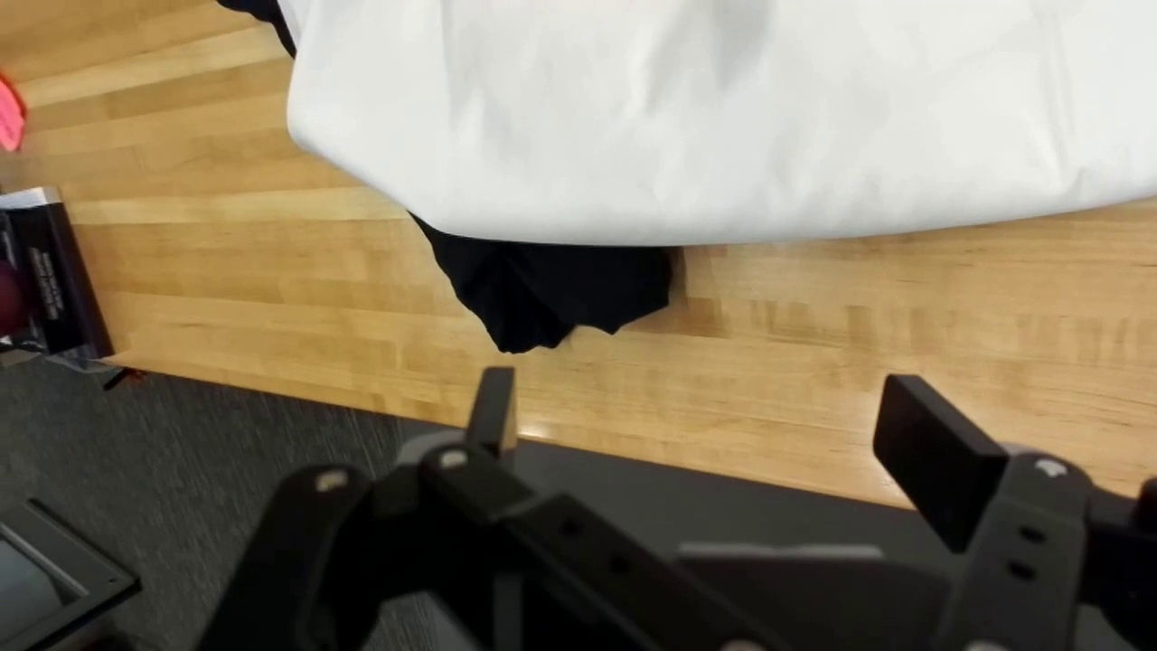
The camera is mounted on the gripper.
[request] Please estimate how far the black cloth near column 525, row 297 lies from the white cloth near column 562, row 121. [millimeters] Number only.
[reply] 122
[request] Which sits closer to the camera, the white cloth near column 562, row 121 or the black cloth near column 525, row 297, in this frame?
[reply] white cloth
